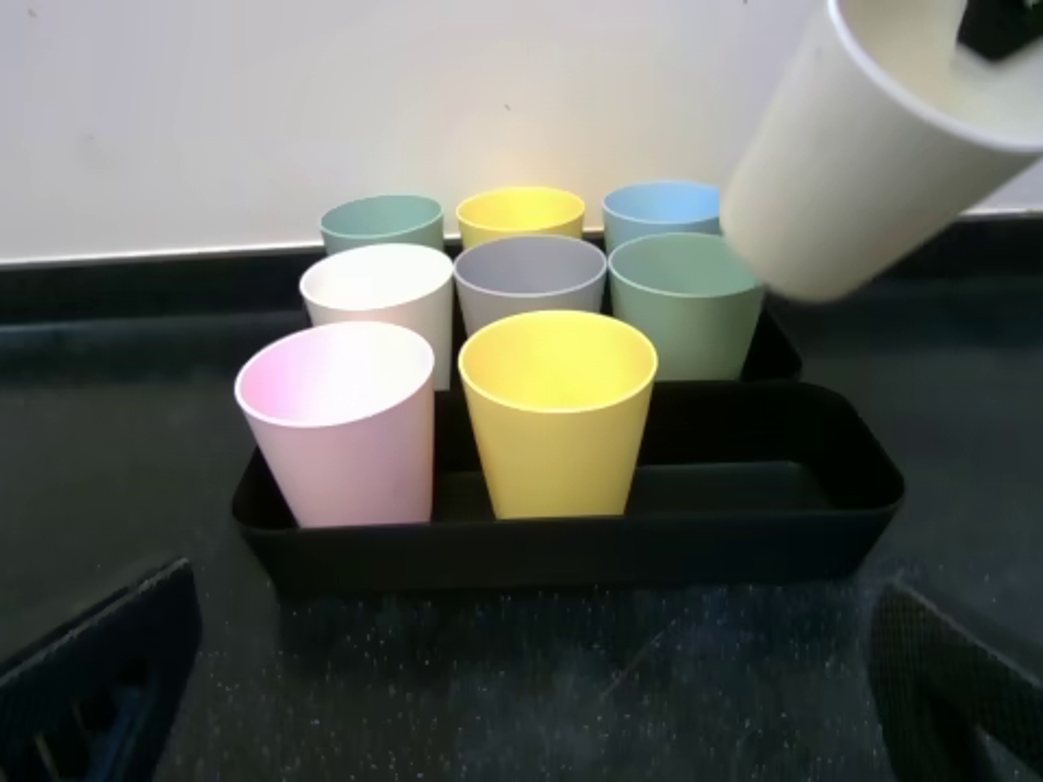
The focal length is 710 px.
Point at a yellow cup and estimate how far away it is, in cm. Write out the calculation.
Position in the image: (557, 368)
Edges: (556, 310), (564, 514)
Size in the image = sqrt((564 - 556)^2 + (514 - 310)^2) = 204 px
Real size: about 8.5 cm
Distance from the camera = focal length * real size / size in the image = 710 * 8.5 / 204 = 29.6 cm
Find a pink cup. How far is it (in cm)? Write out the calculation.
Position in the image: (333, 387)
Edges: (334, 324), (334, 524)
Size in the image = 524 - 324 = 200 px
Real size: about 8.0 cm
Distance from the camera = focal length * real size / size in the image = 710 * 8.0 / 200 = 28.4 cm
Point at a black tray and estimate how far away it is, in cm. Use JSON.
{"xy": [768, 478], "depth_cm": 33.0}
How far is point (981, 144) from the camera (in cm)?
16.7
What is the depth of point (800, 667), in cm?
25.1
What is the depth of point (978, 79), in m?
0.204
